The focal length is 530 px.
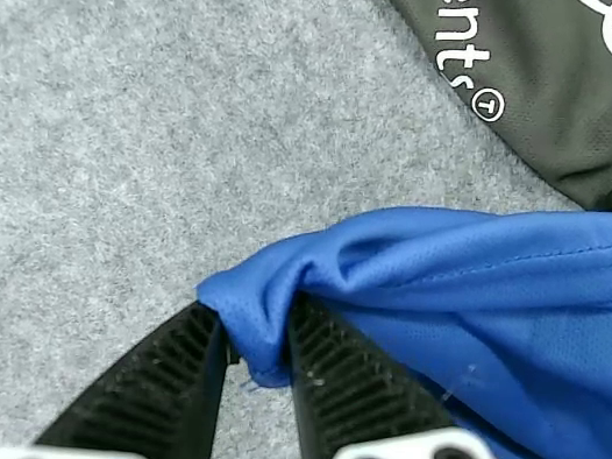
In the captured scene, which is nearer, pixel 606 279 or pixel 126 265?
pixel 606 279

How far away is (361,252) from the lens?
5.28 inches

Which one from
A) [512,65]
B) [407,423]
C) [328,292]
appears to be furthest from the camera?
[512,65]

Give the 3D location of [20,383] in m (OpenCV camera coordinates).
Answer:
(-0.111, 0.060, 0.204)

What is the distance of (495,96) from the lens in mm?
190

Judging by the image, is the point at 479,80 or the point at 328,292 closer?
the point at 328,292

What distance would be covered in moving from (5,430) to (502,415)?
7.20 inches

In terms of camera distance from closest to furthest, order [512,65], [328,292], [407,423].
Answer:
[407,423], [328,292], [512,65]

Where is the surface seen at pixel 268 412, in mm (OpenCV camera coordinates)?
(-15, 71, 207)

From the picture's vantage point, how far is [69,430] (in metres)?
0.08

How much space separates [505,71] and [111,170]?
148 mm

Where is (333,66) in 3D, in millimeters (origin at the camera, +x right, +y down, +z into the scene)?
(10, -61, 197)

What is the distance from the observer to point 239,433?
0.683 ft

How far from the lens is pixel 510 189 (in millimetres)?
202

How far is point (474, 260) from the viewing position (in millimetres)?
137

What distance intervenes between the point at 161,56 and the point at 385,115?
87 mm

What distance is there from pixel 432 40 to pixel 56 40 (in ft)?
0.46

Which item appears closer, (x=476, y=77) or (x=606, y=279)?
(x=606, y=279)

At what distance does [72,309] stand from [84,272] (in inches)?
0.60

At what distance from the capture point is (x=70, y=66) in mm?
194

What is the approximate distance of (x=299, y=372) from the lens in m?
0.10

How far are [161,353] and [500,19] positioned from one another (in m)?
0.16

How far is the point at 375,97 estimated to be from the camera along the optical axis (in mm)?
198
